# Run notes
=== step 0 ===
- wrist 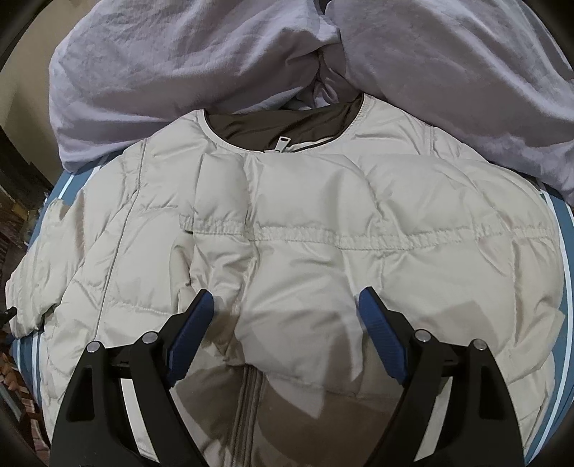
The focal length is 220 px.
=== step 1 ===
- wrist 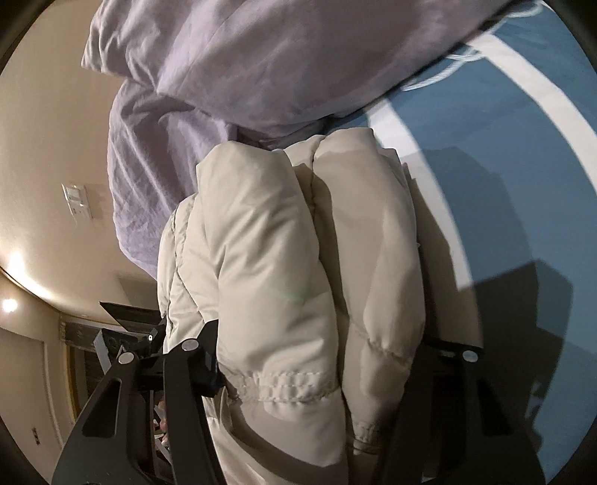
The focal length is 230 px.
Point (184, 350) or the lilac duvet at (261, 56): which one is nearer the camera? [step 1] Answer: point (184, 350)
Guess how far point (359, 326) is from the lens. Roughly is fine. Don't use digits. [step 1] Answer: seven centimetres
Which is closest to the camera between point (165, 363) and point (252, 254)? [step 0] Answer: point (165, 363)
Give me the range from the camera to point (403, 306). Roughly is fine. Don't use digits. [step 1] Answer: seven centimetres
